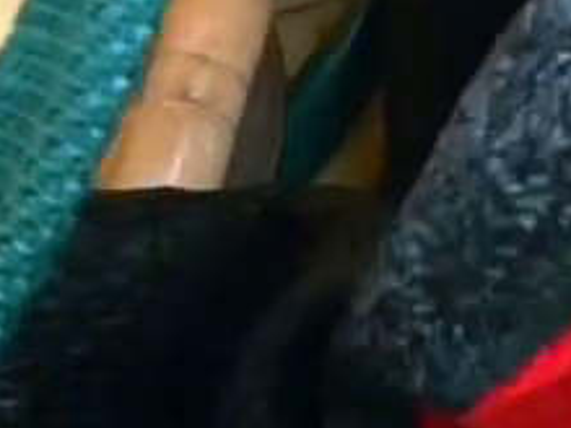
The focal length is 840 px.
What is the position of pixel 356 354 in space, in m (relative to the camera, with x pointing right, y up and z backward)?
(0.007, -0.015, -0.087)

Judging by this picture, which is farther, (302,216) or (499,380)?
(302,216)

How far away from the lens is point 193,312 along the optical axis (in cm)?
9.7

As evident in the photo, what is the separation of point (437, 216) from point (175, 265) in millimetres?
31

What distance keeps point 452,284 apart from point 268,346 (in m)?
0.024

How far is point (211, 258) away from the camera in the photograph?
9.8 cm

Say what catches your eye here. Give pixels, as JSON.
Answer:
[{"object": "wooden handle", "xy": [185, 94]}]

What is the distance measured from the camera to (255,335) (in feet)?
0.319

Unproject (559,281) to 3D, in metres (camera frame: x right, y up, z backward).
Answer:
(0.025, -0.006, -0.079)

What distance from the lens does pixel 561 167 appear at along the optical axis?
0.253ft

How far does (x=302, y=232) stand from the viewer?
0.102m

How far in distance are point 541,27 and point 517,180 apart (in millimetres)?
13

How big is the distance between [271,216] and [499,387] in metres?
0.034

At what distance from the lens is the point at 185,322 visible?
3.80 inches

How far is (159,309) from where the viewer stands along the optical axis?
3.77 inches

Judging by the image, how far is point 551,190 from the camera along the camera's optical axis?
77 millimetres
